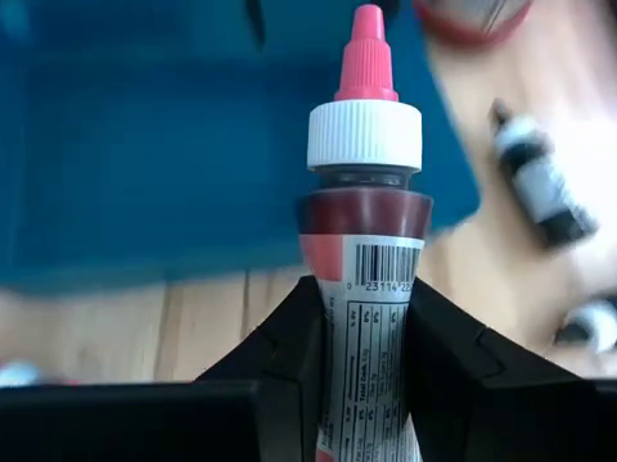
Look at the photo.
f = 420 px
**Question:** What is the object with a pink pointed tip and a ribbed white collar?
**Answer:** It is a squeeze bottle containing a dark red substance.

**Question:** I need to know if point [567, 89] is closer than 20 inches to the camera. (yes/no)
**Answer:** Yes.

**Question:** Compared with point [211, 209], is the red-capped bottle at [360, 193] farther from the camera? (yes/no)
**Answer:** No.

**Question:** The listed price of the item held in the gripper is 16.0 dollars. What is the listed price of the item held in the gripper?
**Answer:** The listed price is 16.0 dollars.

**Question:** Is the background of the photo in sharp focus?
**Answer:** No, the background is noticeably blurred.

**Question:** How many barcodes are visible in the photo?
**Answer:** One barcode

